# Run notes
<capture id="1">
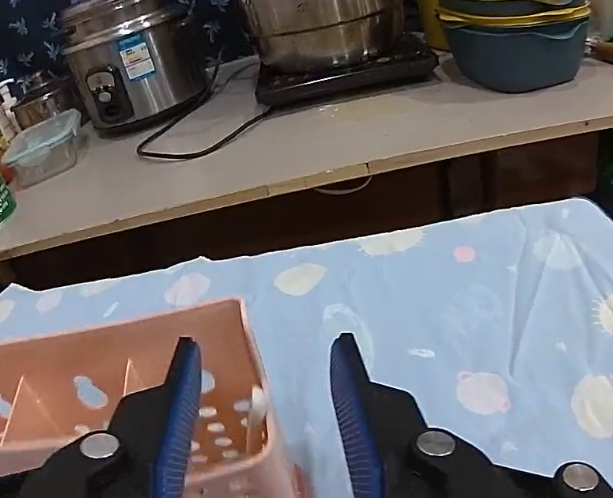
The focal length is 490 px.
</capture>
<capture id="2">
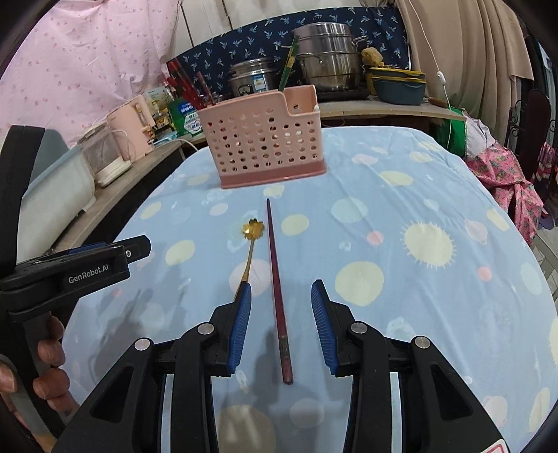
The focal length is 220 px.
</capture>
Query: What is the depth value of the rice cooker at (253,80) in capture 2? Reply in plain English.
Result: Seen from the camera, the rice cooker at (253,80) in capture 2 lies at a depth of 788 millimetres.
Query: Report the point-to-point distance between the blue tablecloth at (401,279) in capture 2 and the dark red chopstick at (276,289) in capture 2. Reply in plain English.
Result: The direct distance between the blue tablecloth at (401,279) in capture 2 and the dark red chopstick at (276,289) in capture 2 works out to 117 millimetres.
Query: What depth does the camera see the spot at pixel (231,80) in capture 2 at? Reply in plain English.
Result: The spot at pixel (231,80) in capture 2 appears at a camera distance of 816 millimetres.
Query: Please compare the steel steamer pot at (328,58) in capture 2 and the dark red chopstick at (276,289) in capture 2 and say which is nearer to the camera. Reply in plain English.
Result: In the depth comparison of the steel steamer pot at (328,58) in capture 2 and the dark red chopstick at (276,289) in capture 2, the closer one is the dark red chopstick.
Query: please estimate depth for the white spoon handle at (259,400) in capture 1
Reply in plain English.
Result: The range from the camera to the white spoon handle at (259,400) in capture 1 is 195 millimetres.
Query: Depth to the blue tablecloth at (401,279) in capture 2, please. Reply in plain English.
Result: Seen from the camera, the blue tablecloth at (401,279) in capture 2 lies at a depth of 174 millimetres.
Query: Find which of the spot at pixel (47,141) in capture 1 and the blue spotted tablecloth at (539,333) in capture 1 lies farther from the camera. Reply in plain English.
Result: From the camera's viewpoint, the farther of the spot at pixel (47,141) in capture 1 and the blue spotted tablecloth at (539,333) in capture 1 is the spot at pixel (47,141) in capture 1.
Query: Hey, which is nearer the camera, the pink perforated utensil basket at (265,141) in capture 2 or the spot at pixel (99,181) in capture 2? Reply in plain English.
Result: When the pink perforated utensil basket at (265,141) in capture 2 and the spot at pixel (99,181) in capture 2 are compared by distance to the camera, the closer is the pink perforated utensil basket at (265,141) in capture 2.
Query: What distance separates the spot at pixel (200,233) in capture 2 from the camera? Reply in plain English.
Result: The distance between the lens and the spot at pixel (200,233) in capture 2 is 285 millimetres.
